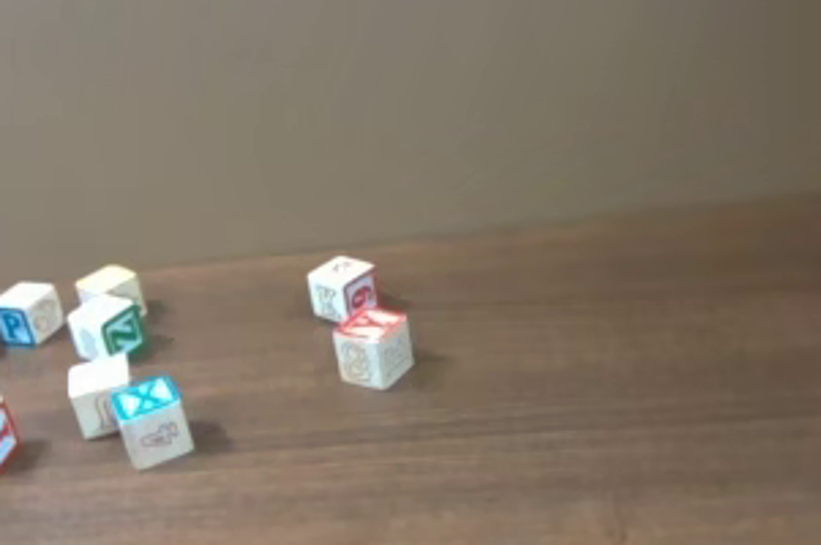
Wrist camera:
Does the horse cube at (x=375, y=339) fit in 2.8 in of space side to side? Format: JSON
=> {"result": true}
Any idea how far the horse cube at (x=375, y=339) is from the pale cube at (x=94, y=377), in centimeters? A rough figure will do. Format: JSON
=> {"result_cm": 15}
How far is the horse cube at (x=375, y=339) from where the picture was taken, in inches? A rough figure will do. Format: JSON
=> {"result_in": 18}
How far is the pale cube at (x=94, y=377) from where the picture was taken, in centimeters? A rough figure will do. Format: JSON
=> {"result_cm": 46}
